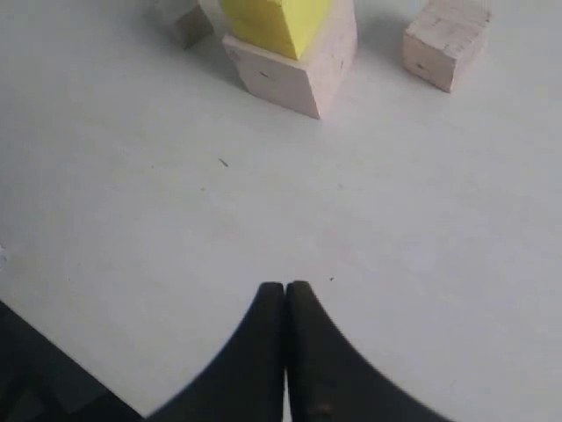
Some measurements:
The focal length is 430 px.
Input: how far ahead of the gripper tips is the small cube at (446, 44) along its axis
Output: Approx. 256 millimetres
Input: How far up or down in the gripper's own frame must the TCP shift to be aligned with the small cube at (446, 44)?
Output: 64 millimetres up
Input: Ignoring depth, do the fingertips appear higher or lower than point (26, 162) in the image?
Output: Lower
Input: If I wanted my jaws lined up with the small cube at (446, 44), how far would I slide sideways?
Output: 131 millimetres right
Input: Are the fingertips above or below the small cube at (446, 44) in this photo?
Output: Below
